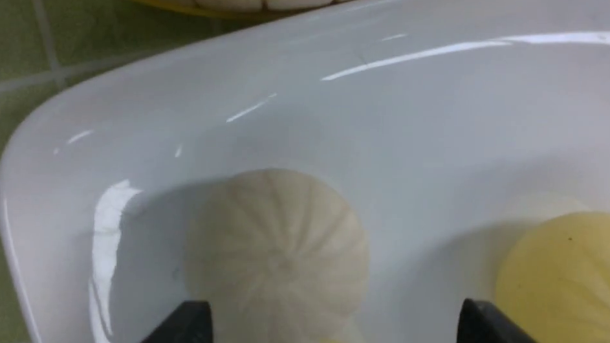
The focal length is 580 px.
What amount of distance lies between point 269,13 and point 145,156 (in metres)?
0.054

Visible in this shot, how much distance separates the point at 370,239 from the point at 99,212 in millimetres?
82

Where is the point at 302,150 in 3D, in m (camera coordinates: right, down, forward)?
(-0.001, -0.006, 0.177)

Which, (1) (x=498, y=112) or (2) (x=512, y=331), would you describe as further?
(1) (x=498, y=112)

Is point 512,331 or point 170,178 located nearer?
point 512,331

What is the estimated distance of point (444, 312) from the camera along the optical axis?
0.624 ft

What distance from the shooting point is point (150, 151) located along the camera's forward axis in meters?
0.169

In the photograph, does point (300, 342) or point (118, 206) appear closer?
point (300, 342)

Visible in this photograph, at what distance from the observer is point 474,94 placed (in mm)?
178

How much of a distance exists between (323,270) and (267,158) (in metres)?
0.047

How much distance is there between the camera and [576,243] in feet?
0.530

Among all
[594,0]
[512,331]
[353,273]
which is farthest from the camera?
[594,0]

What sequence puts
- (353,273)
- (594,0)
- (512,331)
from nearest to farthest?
(512,331) < (353,273) < (594,0)

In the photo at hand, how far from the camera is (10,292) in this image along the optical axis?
18.2 cm

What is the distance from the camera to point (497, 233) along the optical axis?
0.188 metres

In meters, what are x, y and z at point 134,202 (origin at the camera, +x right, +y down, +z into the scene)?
(-0.050, 0.009, 0.173)

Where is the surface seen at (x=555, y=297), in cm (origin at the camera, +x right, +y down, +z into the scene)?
(6.9, 3.5, 15.9)

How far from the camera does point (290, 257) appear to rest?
14.2 centimetres

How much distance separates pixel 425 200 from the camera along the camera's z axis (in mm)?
184

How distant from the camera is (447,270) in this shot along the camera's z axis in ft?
0.617

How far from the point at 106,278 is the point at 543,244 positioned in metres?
0.129

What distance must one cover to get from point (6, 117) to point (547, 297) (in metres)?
0.164

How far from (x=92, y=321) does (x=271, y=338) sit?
5.9 centimetres
